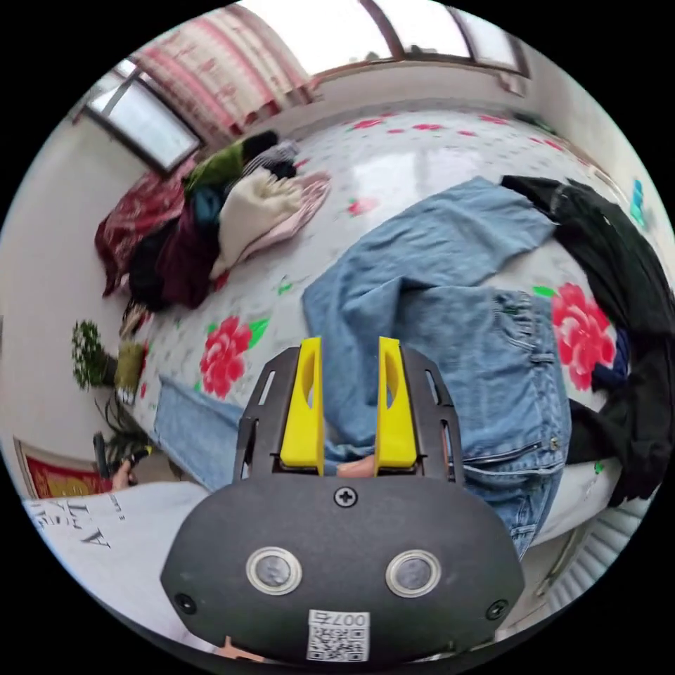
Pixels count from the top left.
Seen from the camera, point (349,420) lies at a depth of 0.318 m.
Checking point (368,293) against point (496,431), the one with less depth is point (496,431).
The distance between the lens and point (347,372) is 0.365 m.
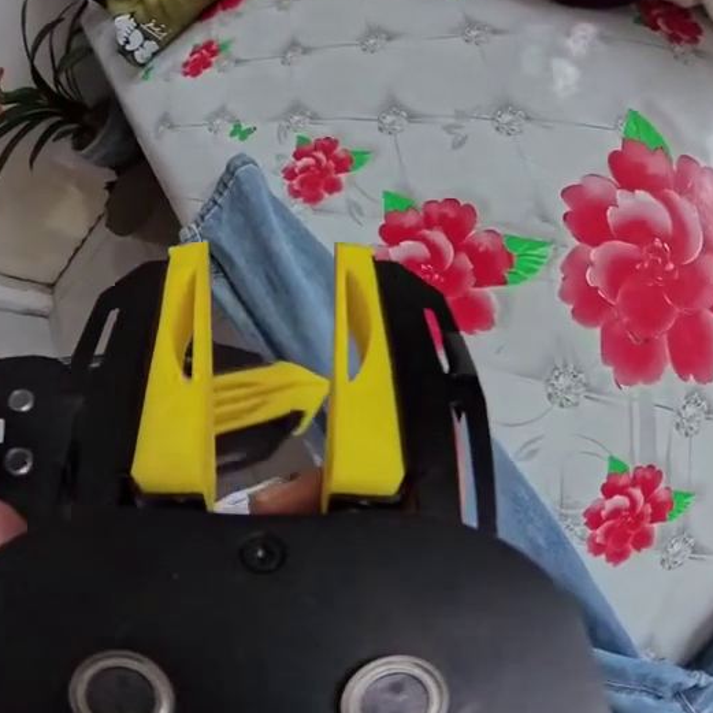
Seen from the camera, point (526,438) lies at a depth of 0.343 m.
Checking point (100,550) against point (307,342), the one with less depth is point (100,550).
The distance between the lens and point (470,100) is 0.365 m.
